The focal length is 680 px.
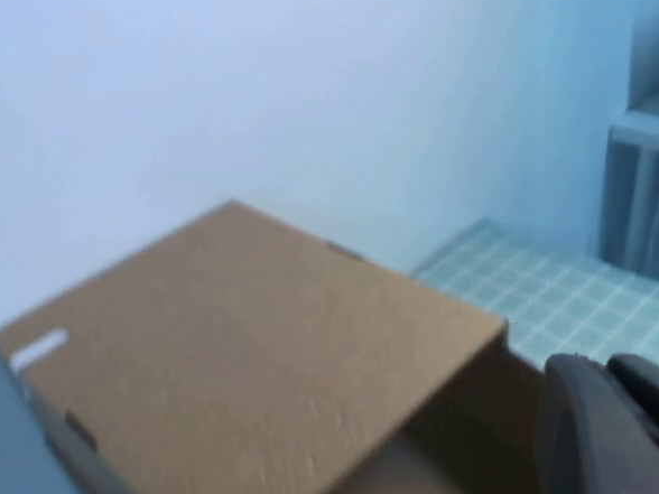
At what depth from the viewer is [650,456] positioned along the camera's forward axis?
0.263 ft

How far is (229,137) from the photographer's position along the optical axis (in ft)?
2.126

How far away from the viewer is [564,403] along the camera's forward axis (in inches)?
3.91

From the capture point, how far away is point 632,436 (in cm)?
8.5

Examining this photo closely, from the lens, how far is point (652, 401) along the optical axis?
95 mm

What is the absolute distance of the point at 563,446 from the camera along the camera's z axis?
0.323 ft

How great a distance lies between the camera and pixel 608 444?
0.083 m

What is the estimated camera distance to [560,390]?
0.337 ft

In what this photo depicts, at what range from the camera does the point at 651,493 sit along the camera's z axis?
0.072m
